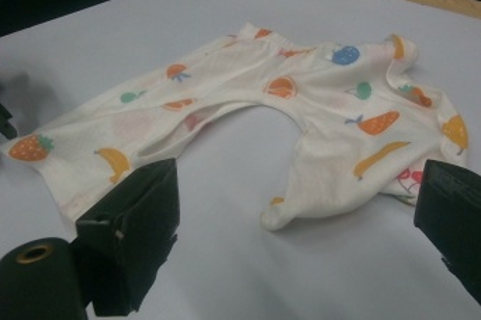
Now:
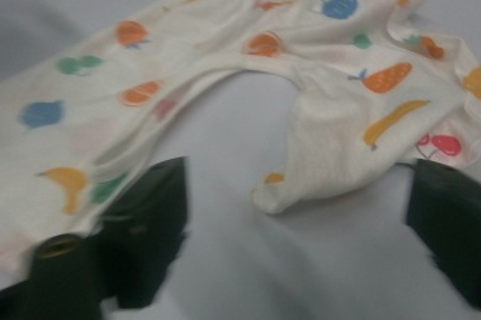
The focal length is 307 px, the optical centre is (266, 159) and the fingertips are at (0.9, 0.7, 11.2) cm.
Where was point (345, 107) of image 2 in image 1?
[338, 146]
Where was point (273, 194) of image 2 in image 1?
[276, 213]
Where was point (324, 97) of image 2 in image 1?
[322, 138]
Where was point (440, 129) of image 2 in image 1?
[420, 166]
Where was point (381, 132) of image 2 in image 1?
[368, 167]
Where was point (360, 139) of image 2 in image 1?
[350, 171]
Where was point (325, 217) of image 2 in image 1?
[318, 235]
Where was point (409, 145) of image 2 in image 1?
[391, 178]
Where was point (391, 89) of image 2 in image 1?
[381, 132]
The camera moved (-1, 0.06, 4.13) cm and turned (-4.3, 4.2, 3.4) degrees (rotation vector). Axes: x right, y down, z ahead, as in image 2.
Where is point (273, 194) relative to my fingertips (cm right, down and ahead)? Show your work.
Match in image 1: (276, 213)
Lens distortion: small
Without the rotation = (276, 213) rotated by (4.3, -4.2, -3.4) degrees = (256, 190)
Shift in x = 256 − 273 = -17 px
Pixels from centre = 256 − 266 = -10 px
Depth = (focal length × move right − pixels from centre × move ahead) ÷ shift = (307 × (-1) − (-10) × 4.13) ÷ (-17) = (-307 − (-41.3)) ÷ (-17) = -265.7 ÷ (-17) = 15.6 cm
Right of the camera = (x − centre x) × depth ÷ focal length = (273 − 266) × 15.6 ÷ 307 = 0.4 cm
Down from the camera = (y − centre y) × depth ÷ focal length = (194 − 159) × 15.6 ÷ 307 = 1.8 cm
From the fingertips = (right, down, depth) − fingertips = (0.4, 1.8, 15.6) − (0.9, 0.7, 11.2) = (-0.5, 1.1, 4.4) cm
If I closed now, would that point be between the fingertips? no
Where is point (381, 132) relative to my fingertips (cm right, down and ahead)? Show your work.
Match in image 1: (368, 167)
Lens distortion: small
Without the rotation = (368, 167) rotated by (4.3, -4.2, -3.4) degrees = (343, 139)
Shift in x = 343 − 381 = -38 px
Pixels from centre = 343 − 266 = 77 px
Depth = (focal length × move right − pixels from centre × move ahead) ÷ shift = (307 × (-1) − 77 × 4.13) ÷ (-38) = (-307 − 318.01) ÷ (-38) = -625.01 ÷ (-38) = 16.4 cm
Right of the camera = (x − centre x) × depth ÷ focal length = (381 − 266) × 16.4 ÷ 307 = 6.1 cm
Down from the camera = (y − centre y) × depth ÷ focal length = (132 − 159) × 16.4 ÷ 307 = -1.4 cm
From the fingertips = (right, down, depth) − fingertips = (6.1, -1.4, 16.4) − (0.9, 0.7, 11.2) = (5.2, -2.1, 5.2) cm
If I closed now, would that point be between the fingertips? no
